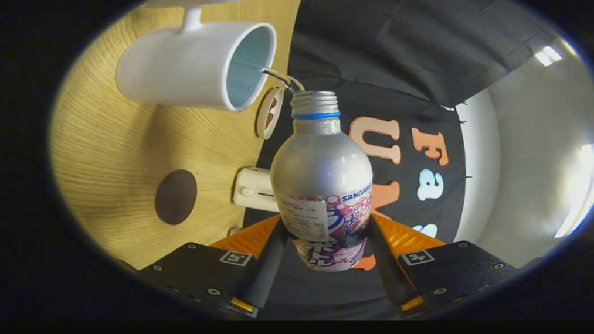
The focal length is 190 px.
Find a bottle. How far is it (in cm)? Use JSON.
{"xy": [321, 169], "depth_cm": 9.9}
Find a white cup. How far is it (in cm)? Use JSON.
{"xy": [198, 65], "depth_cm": 8.6}
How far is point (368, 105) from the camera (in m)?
1.02
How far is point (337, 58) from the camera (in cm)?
88.8
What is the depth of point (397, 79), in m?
0.98
